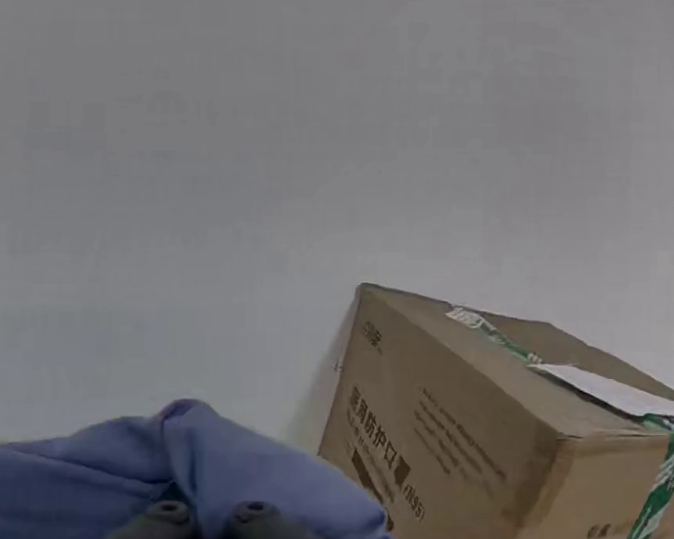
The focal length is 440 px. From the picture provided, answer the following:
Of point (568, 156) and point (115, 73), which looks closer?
point (115, 73)

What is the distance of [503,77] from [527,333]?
56.7 centimetres

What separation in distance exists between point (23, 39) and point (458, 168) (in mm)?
940

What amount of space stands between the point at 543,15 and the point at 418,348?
2.926ft

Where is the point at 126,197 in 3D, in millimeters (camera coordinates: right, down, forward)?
(-395, -145, 772)

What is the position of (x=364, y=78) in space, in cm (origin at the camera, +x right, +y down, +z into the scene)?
(7.2, -38.4, 86.4)

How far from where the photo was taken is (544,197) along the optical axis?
1025 millimetres

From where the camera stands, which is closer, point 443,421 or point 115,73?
point 443,421

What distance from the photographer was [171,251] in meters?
0.82

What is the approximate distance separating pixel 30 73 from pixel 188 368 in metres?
0.69

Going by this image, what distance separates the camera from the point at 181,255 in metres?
0.82

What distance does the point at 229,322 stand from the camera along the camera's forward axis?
87.6 centimetres

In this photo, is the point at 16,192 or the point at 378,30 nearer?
the point at 16,192

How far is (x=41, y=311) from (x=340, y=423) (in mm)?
673

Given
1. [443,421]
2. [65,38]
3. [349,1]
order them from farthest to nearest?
[349,1]
[65,38]
[443,421]

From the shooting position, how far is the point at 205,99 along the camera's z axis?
0.79 metres

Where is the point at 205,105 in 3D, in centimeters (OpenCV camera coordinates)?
(-23.7, -31.7, 78.7)

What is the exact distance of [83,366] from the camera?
2.615 feet

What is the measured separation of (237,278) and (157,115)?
0.36 metres

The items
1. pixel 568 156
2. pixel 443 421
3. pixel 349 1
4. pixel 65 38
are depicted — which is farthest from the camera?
pixel 568 156

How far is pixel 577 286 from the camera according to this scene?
1.10 meters

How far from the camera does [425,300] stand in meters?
0.96

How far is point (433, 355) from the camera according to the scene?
63.4 centimetres
